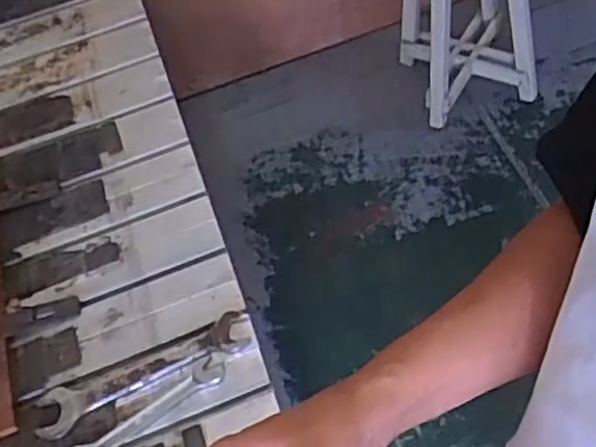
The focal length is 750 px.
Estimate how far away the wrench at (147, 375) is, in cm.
86.3
